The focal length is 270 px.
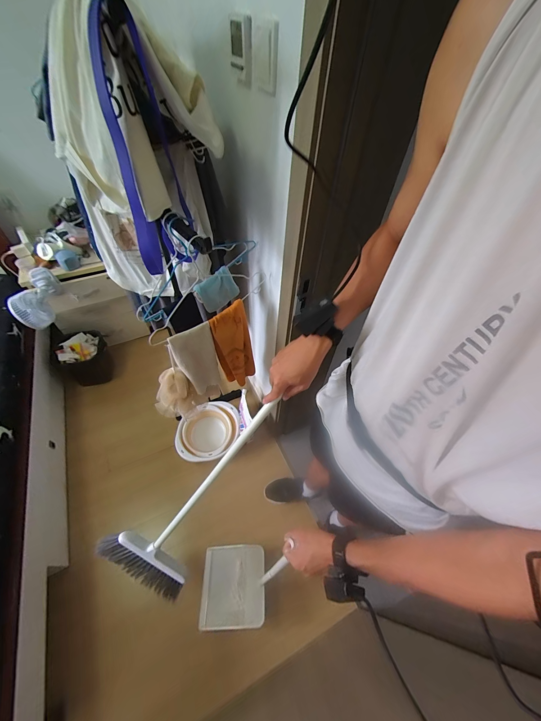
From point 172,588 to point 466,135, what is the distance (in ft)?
3.782

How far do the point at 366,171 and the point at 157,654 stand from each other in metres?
1.663

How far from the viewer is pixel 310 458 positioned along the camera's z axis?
1.397m

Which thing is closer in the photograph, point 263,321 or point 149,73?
point 149,73

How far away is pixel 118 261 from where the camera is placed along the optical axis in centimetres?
91.5

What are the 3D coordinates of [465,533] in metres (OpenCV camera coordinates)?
(0.246, 0.218, 0.342)

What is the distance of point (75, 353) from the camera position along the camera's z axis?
1.415 meters

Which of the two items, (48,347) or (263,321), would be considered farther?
(48,347)

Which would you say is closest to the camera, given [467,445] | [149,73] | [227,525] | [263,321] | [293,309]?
[467,445]

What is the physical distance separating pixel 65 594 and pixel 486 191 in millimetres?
1572

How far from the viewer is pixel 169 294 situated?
0.980 meters

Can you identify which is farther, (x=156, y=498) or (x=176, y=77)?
(x=156, y=498)

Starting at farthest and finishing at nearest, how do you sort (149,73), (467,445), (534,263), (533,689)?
1. (149,73)
2. (533,689)
3. (467,445)
4. (534,263)

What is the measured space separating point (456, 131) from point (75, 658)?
1.631 metres

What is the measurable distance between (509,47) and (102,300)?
1684 mm

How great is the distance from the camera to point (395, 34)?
1.247 feet

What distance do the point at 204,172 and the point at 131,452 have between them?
1.217 meters

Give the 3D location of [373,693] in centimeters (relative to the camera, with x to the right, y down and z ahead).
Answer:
(20.0, 64.7, 52.6)

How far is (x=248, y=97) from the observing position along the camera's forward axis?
0.593 meters

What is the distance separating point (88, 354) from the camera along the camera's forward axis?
144.1 cm

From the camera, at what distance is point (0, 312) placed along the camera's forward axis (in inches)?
48.33

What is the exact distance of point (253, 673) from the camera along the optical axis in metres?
0.917

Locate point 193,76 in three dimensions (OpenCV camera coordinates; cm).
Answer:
(-13.4, -49.3, 47.0)
